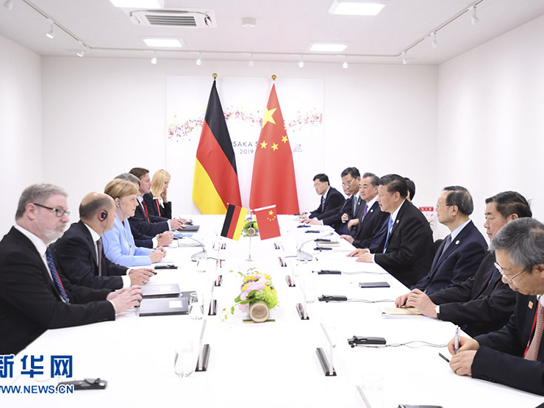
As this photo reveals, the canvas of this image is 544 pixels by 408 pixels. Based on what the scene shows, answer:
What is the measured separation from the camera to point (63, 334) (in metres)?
2.18

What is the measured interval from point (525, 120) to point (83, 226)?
5.47m

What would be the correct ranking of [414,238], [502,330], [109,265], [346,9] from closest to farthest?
[502,330] < [109,265] < [414,238] < [346,9]

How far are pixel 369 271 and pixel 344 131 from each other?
5.43 metres

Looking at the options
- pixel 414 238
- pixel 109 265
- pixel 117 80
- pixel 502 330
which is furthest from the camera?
pixel 117 80

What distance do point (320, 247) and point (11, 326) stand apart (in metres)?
2.96

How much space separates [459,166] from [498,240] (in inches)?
253

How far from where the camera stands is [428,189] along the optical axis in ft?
29.0

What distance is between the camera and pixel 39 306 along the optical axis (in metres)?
2.17

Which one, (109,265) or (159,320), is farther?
(109,265)

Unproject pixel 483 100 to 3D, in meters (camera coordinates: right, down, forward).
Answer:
(3.10, -1.52, 7.09)

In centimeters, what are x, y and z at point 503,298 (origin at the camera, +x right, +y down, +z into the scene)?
(116, 47, 243)

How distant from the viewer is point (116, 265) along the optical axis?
3.42m

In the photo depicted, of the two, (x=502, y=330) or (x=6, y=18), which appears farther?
(x=6, y=18)

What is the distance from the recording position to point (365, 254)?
3.98 meters

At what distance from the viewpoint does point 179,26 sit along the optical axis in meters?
5.92

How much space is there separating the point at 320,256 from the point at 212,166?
178 inches

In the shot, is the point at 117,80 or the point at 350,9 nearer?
the point at 350,9

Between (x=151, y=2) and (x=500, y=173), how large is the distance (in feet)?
16.3

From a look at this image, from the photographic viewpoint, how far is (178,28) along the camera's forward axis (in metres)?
6.17

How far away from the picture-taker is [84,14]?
5.62 meters

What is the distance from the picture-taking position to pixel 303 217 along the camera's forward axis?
6.88 meters

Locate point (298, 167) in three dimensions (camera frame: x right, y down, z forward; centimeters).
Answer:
(48, -65, 864)
